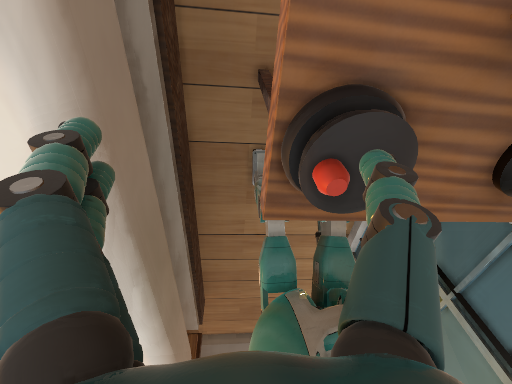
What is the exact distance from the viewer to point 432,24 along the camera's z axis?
0.591 feet

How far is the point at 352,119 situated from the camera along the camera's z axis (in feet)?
0.578

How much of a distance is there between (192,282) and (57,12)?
124.2cm

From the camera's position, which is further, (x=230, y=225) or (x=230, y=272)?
(x=230, y=272)

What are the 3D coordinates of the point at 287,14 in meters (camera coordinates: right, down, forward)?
(0.023, -0.128, 0.172)

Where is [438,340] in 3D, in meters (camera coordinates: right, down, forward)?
(0.039, 0.032, 0.051)

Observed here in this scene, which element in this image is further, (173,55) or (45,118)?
(173,55)

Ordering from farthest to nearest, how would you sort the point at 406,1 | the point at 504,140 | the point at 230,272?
the point at 230,272
the point at 504,140
the point at 406,1

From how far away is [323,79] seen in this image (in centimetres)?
19.9

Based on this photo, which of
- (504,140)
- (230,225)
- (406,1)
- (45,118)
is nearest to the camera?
(406,1)

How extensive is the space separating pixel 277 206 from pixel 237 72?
31.55 inches

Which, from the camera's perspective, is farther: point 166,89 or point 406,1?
point 166,89

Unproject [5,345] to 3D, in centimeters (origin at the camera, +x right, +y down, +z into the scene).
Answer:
(-3.8, 2.3, 3.6)

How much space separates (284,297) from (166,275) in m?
0.441

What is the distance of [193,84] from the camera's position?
931mm

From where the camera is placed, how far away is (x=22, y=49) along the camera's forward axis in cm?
29.1

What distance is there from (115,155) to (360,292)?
0.498m

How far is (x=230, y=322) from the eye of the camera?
2.100m

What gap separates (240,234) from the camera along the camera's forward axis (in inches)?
56.97

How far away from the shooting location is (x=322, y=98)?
199 millimetres

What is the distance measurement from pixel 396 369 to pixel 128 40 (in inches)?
31.51

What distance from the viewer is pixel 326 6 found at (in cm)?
17.0

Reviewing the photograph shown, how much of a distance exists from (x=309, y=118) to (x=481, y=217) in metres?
0.291
